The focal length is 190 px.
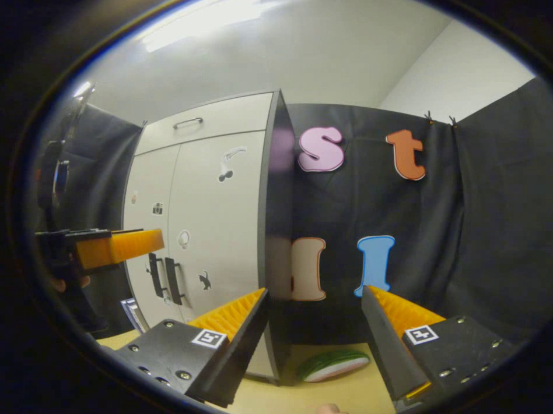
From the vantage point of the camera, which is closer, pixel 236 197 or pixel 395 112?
pixel 236 197

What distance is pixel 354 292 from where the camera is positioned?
0.651 meters

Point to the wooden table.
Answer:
(318, 397)

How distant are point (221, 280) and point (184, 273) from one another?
4.75 inches

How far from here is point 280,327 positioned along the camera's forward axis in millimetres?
460

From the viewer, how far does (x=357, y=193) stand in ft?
2.179

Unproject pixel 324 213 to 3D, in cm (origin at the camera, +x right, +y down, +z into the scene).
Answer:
(18.0, 2.8, 69.3)

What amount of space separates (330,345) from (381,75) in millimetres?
2384

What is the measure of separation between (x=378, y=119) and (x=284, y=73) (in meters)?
1.301

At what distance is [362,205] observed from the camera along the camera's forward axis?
25.79 inches

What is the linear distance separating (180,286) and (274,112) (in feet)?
1.853

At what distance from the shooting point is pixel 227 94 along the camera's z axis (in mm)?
1686

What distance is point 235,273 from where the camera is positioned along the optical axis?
1.257ft

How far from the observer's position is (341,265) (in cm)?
66.4

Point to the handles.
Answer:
(156, 277)

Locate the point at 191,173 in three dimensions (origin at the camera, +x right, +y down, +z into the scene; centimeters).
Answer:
(-22.2, -9.7, 44.3)

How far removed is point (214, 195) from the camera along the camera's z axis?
0.416 metres

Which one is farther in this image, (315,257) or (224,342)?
(315,257)

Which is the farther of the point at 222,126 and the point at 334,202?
the point at 334,202
